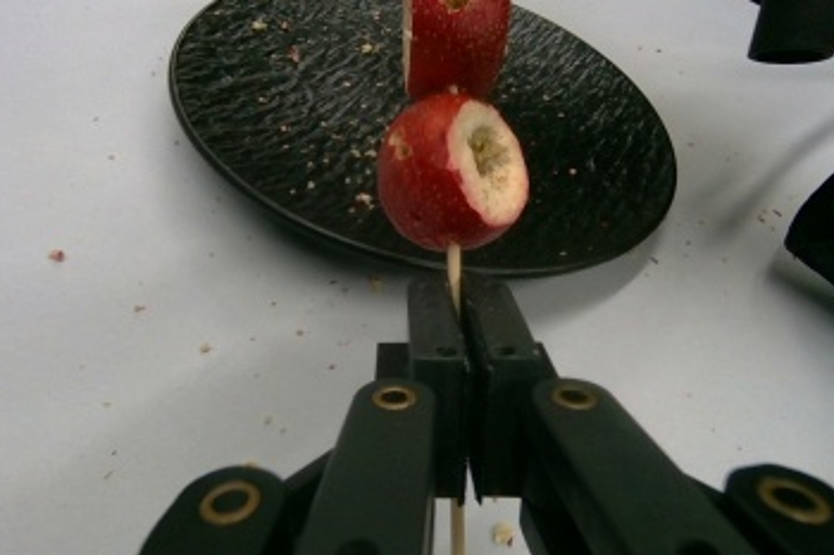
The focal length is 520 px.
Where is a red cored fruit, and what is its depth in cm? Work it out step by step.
Pixel: (453, 182)
Opposite edges: (453, 94), (453, 241)
Apparent size = 241 - 94 = 147 px
Physical size: about 2.5 cm
Depth = focal length * physical size / apparent size = 520 * 2.5 / 147 = 8.8 cm
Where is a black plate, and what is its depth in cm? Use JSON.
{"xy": [287, 82], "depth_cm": 21.6}
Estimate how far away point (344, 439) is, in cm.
6.3
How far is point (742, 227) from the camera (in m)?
0.233
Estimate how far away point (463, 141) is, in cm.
8.6
